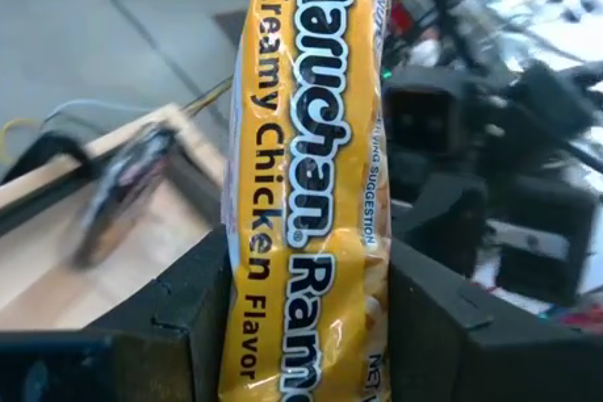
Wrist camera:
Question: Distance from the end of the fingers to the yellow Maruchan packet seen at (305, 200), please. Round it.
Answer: I estimate 0.04 m.

